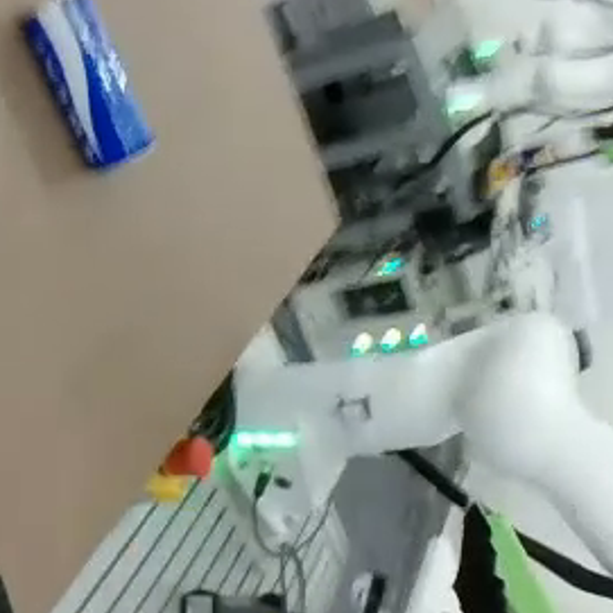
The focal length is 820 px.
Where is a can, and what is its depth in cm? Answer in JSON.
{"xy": [84, 75], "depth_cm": 55.8}
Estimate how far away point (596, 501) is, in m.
0.78
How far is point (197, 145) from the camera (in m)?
0.75
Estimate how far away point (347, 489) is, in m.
2.98
